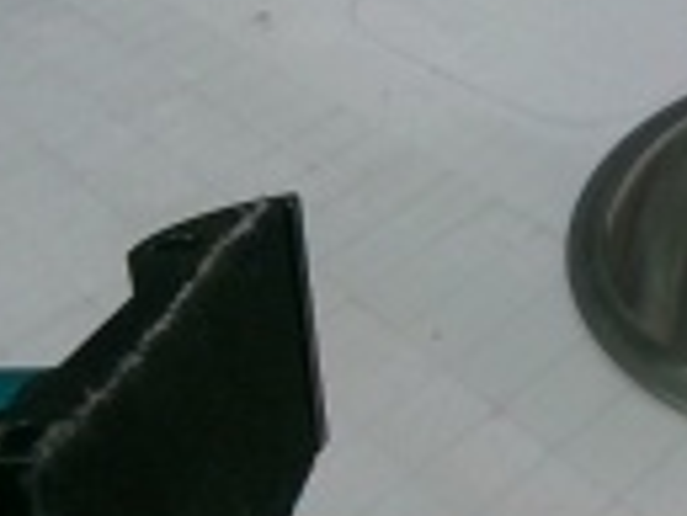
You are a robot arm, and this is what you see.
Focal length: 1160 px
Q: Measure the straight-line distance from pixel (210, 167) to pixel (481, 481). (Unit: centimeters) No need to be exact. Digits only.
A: 16
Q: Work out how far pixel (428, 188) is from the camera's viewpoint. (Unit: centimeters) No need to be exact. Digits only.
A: 33
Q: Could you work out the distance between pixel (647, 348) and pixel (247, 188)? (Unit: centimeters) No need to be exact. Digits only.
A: 14
